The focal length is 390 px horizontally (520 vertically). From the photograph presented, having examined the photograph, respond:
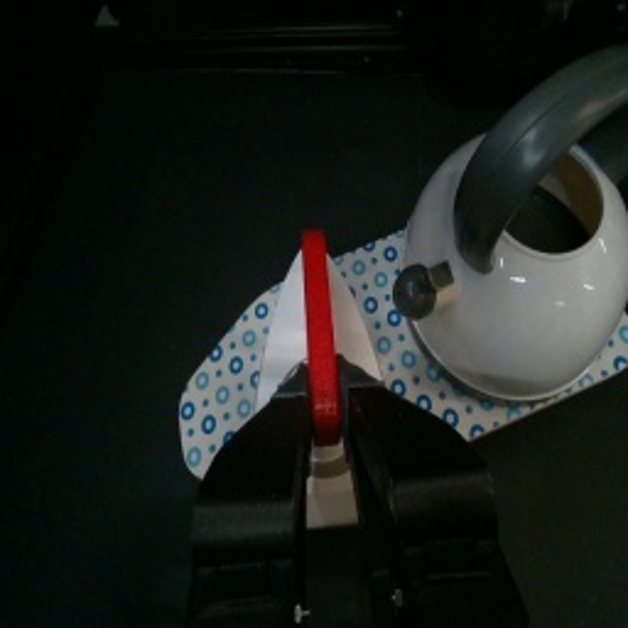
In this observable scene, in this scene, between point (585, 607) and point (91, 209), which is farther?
point (91, 209)

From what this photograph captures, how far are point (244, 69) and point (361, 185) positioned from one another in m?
0.156

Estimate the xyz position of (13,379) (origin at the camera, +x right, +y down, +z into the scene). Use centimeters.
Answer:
(-22.0, 3.4, 27.8)

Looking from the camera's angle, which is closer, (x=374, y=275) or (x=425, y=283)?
(x=425, y=283)

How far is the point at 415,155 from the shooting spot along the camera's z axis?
1.009ft

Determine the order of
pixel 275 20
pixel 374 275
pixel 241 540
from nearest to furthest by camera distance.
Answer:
pixel 241 540 → pixel 374 275 → pixel 275 20

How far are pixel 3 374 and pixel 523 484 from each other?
14.13 inches

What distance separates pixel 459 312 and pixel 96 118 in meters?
0.349

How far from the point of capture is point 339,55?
34.8 centimetres

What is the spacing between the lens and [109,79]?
1.225 ft

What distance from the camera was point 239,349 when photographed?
252 millimetres

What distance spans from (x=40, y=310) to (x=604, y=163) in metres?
0.381

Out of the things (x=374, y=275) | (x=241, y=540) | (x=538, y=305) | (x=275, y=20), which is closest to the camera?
(x=241, y=540)

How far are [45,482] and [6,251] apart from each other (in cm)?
14.6

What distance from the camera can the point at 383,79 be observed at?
1.118 ft

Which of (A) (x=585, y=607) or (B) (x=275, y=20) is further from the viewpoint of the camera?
(B) (x=275, y=20)

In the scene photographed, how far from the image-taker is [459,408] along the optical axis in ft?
0.737

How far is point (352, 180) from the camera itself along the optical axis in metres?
0.306

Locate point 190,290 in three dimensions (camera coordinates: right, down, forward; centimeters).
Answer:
(-9.3, -1.5, 28.7)

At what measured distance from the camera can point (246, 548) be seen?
0.070 m

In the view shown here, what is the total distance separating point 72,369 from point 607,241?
13.15 inches

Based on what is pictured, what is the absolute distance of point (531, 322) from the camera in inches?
7.30

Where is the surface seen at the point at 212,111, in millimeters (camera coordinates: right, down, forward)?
(-94, -140, 348)
